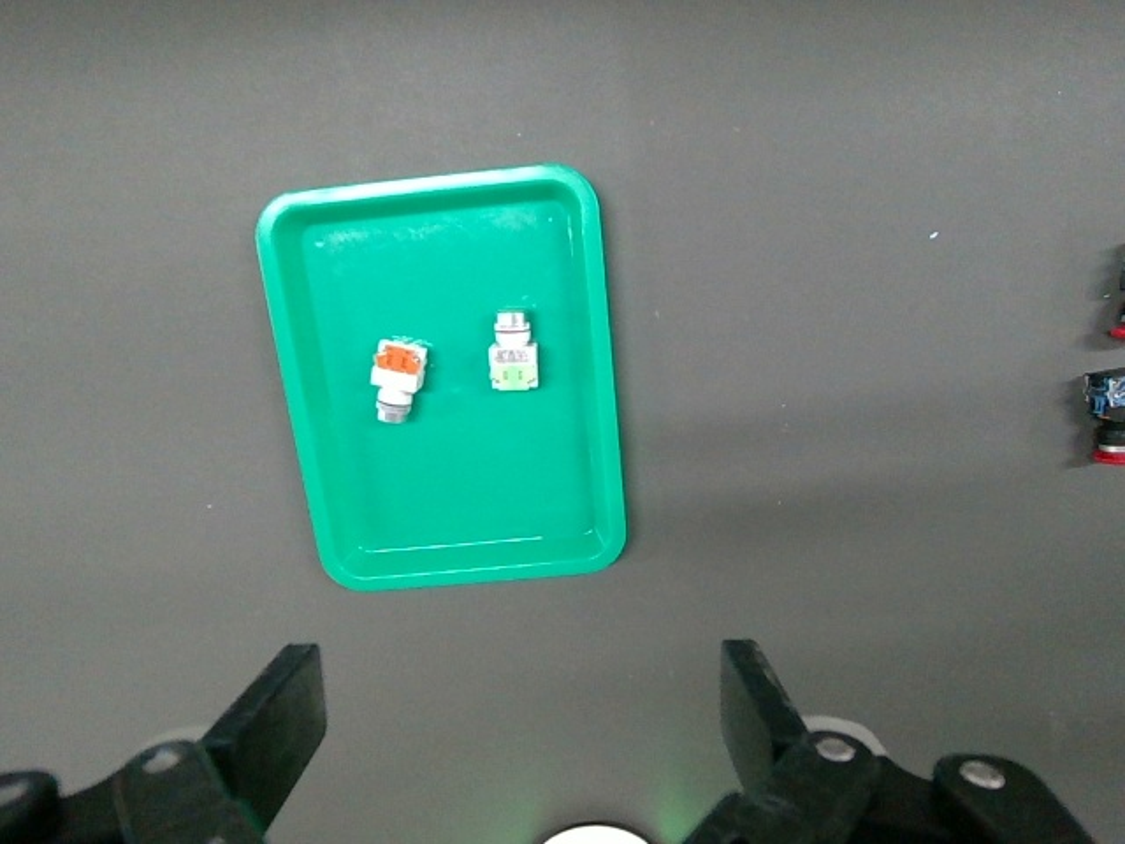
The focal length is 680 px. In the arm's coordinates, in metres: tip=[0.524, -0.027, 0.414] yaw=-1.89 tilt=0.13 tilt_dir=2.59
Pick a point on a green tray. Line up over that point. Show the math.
Green tray: at (494, 484)
Where the gripper would land: (570, 397)
Error right in the image: about -0.067 m
Error up in the image: about -0.075 m
Image right, in the arm's axes = (cos(yaw), sin(yaw)) = (cos(-1.89), sin(-1.89)) = (-0.314, -0.949)
Image up, in the arm's axes = (-sin(yaw), cos(yaw)) = (0.949, -0.314)
Move = error right * image right + error up * image up = -0.067 * (-0.314, -0.949) + (-0.075) * (0.949, -0.314) = (-0.050, 0.087) m
Goal = tip + move = (0.524, -0.027) + (-0.050, 0.087) = (0.474, 0.060) m
Length of the move = sqrt((-0.050)^2 + 0.087^2) = 0.100 m
Lined up to begin with (within 0.02 m)? 0.100 >= 0.02, so no
